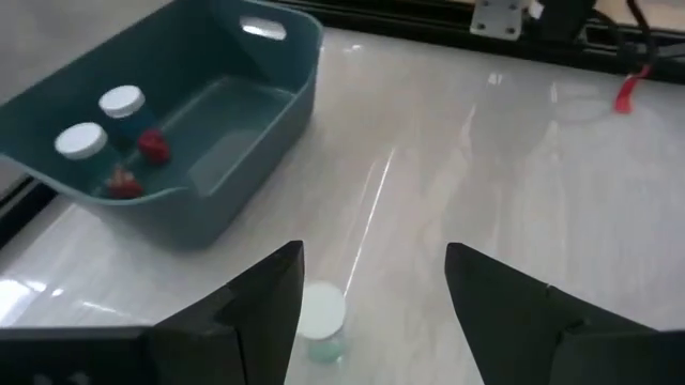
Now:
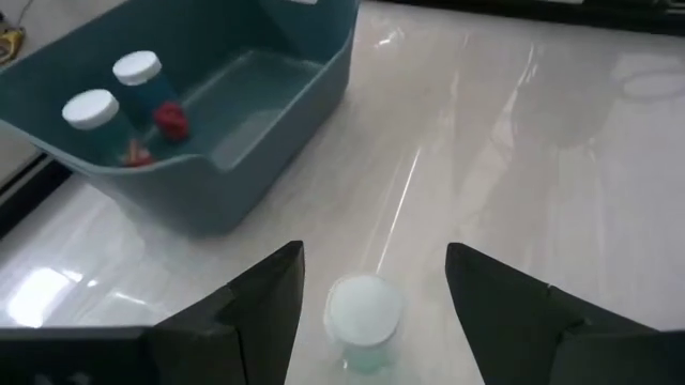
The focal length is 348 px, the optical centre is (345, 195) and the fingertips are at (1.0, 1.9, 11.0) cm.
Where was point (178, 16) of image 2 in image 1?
[158, 51]
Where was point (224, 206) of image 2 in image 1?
[204, 226]
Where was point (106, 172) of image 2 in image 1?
[100, 202]
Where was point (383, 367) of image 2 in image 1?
[341, 359]
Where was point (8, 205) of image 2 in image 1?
out of view
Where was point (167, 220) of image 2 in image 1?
[153, 239]
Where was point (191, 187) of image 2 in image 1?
[176, 213]
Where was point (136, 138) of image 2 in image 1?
[120, 162]
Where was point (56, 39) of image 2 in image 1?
[45, 77]
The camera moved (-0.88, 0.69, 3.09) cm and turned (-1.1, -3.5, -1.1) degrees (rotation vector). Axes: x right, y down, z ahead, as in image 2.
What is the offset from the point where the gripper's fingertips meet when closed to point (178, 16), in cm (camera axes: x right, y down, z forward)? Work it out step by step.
Match in image 1: (158, 51)
Lens distortion: small
Without the rotation = (158, 51) rotated by (1.1, 3.5, 1.1) degrees = (186, 44)
Parallax in y = 44 − 16 = 28 px
Pixels from centre = 44 − 195 = -151 px
Depth = (focal length × move down − pixels from centre × move ahead) ÷ parallax = (348 × 0.69 − (-151) × 3.09) ÷ 28 = (240.12 − (-466.59)) ÷ 28 = 706.71 ÷ 28 = 25.2 cm
Right of the camera ≈ -12.3 cm
Down from the camera ≈ -13.2 cm
From the fingertips = (right, down, depth) − fingertips = (-12.3, -13.2, 25.2) − (1.0, 1.9, 11.0) = (-13.3, -15.1, 14.2) cm
If I closed now, would that point be between the fingertips? no
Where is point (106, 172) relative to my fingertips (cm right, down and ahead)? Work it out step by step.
Match in image 1: (100, 202)
Lens distortion: small
Without the rotation = (100, 202) rotated by (1.1, 3.5, 1.1) degrees = (131, 191)
Parallax in x = 131 − 106 = 25 px
Pixels from centre = 131 − 345 = -214 px
Depth = (focal length × move right − pixels from centre × move ahead) ÷ parallax = (348 × (-0.88) − (-214) × 3.09) ÷ 25 = (-306.24 − (-661.26)) ÷ 25 = 355.02 ÷ 25 = 14.2 cm
Right of the camera ≈ -9.9 cm
Down from the camera ≈ -1.0 cm
From the fingertips = (right, down, depth) − fingertips = (-9.9, -1.0, 14.2) − (1.0, 1.9, 11.0) = (-10.9, -2.9, 3.2) cm
If I closed now, would that point be between the fingertips? no
